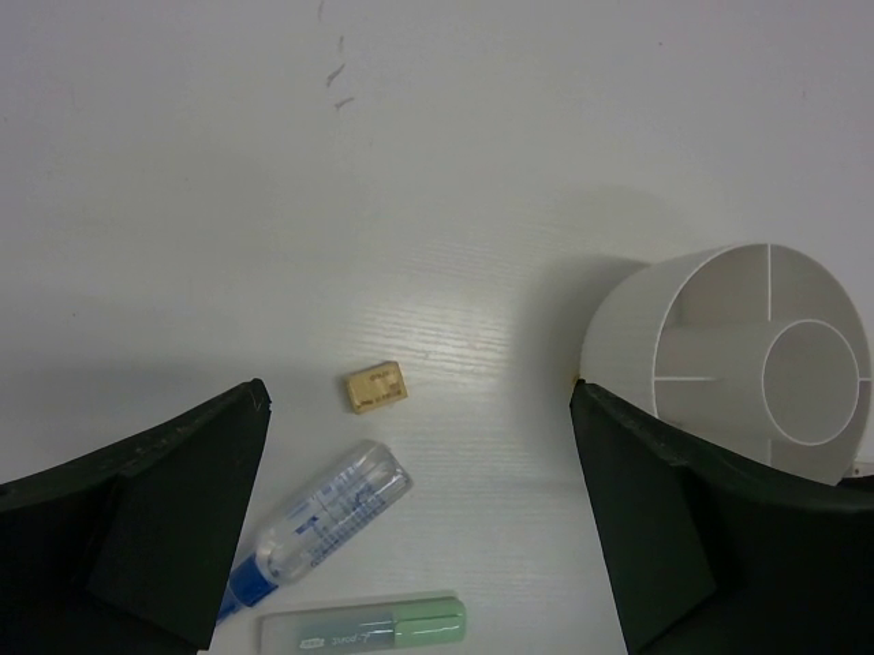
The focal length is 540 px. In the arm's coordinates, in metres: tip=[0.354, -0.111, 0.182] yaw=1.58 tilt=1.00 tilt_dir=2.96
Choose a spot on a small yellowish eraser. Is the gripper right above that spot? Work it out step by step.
Small yellowish eraser: at (374, 388)
Going straight down, the gripper lands at: (348, 387)
Gap right in the image ~ 0.016 m
Gap up in the image ~ 0.000 m
Image right, in the arm's axes = (cos(yaw), sin(yaw)) = (cos(1.58), sin(1.58)) = (-0.009, 1.000)
Image up, in the arm's axes = (-sin(yaw), cos(yaw)) = (-1.000, -0.009)
Move = gap right * image right + gap up * image up = 0.016 * (-0.009, 1.000) + 0.000 * (-1.000, -0.009) = (0.000, 0.016) m
New position = tip + move = (0.354, -0.111) + (0.000, 0.016) = (0.354, -0.095) m
Distance to move = sqrt(0.000**2 + 0.016**2) = 0.016 m
Lined up (within 0.02 m)? 0.016 < 0.02, so yes
